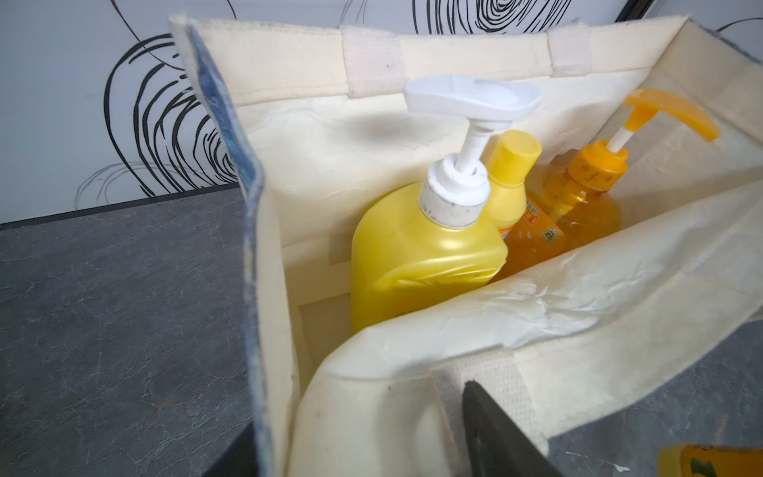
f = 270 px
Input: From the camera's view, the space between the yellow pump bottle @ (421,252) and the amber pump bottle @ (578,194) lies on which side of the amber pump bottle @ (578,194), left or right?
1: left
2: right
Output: 1: left
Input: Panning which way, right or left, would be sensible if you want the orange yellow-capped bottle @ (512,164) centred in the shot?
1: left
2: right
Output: 2: right
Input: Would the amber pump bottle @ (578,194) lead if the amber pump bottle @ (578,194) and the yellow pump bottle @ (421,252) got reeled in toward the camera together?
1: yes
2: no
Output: 2: no
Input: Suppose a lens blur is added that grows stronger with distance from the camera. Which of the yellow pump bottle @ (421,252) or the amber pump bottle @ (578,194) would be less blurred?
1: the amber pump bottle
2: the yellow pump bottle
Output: 2: the yellow pump bottle
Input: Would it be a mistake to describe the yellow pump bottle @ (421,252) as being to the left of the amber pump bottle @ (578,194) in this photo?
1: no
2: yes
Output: 1: no
